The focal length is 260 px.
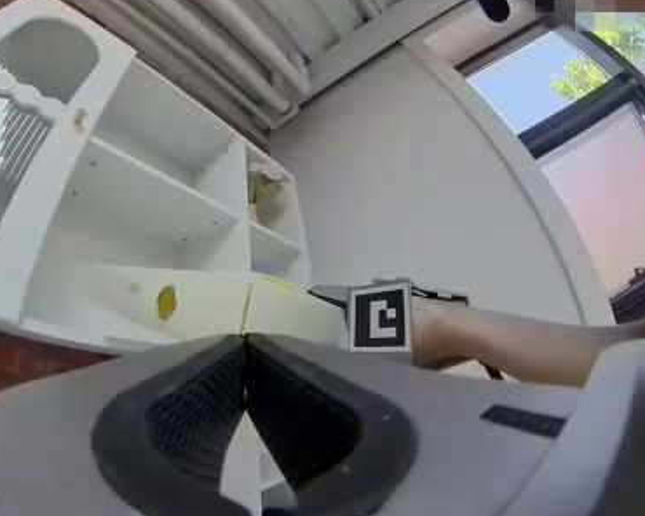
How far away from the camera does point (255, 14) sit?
115.5cm

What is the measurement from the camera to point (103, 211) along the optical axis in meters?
0.501

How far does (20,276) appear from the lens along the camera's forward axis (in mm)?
205

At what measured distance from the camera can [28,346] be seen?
1.190 ft

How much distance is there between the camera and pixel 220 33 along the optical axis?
3.591 feet

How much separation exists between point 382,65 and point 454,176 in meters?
0.897

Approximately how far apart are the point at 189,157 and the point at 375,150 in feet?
3.017

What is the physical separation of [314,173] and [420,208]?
0.621 meters

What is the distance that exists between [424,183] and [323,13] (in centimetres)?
126.9

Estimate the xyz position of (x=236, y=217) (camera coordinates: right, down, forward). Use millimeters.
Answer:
(-219, -102, 644)

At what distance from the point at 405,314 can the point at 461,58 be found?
1.972 m

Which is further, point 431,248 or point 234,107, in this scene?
point 234,107

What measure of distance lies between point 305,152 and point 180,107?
38.36 inches

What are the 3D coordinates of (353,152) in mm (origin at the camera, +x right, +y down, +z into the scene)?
(182, -553, 1363)

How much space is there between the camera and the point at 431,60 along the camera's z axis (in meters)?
1.222

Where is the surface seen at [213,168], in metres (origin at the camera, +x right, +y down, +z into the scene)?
(-0.363, -0.302, 0.801)

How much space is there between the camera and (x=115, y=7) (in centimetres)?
61.4

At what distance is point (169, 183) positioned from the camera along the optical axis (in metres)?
0.484

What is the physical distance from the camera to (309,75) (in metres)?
1.509

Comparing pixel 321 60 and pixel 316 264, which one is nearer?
pixel 316 264

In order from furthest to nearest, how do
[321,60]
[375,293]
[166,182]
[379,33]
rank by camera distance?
[321,60] → [379,33] → [166,182] → [375,293]

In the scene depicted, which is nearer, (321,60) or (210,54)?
(210,54)

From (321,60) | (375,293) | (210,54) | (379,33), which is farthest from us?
(321,60)
